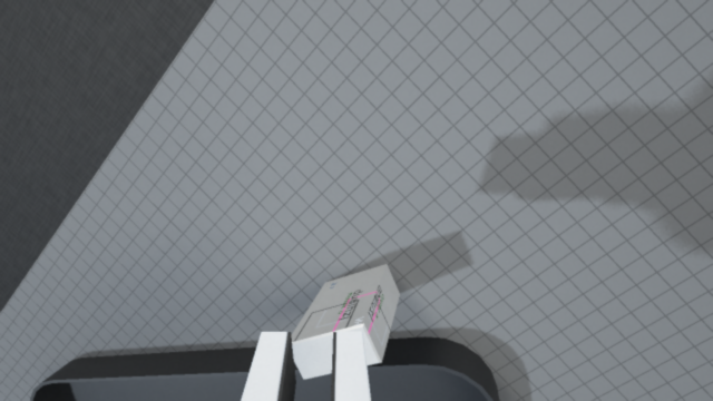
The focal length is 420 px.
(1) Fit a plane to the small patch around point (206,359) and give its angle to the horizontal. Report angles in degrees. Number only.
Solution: 90
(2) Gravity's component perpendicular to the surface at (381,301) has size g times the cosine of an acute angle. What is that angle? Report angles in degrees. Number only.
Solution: 90
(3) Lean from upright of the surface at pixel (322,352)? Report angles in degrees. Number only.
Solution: 90
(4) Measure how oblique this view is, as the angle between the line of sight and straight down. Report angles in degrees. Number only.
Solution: 21
